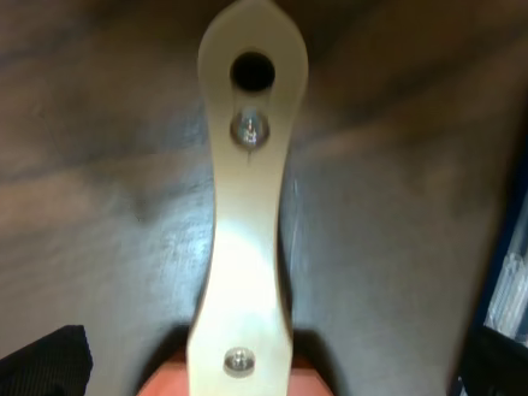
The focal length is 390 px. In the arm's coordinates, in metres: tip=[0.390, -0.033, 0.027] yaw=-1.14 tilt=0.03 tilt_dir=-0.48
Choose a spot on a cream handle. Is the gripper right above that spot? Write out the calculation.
Cream handle: pixel (239, 341)
Where the gripper would land: (269, 298)
Offset right in the image ≈ -0.009 m
Offset up in the image ≈ -0.016 m
Image right, in the arm's axes = (cos(yaw), sin(yaw)) = (cos(-1.14), sin(-1.14)) = (0.418, -0.909)
Image up, in the arm's axes = (-sin(yaw), cos(yaw)) = (0.909, 0.418)
Move = offset right * image right + offset up * image up = -0.009 * (0.418, -0.909) + (-0.016) * (0.909, 0.418) = (-0.018, 0.001) m
Target = tip + move = (0.390, -0.033) + (-0.018, 0.001) = (0.372, -0.032) m
Length of the move = sqrt((-0.018)^2 + 0.001^2) = 0.018 m
Lined up (within 0.02 m)? 0.018 < 0.02, so yes
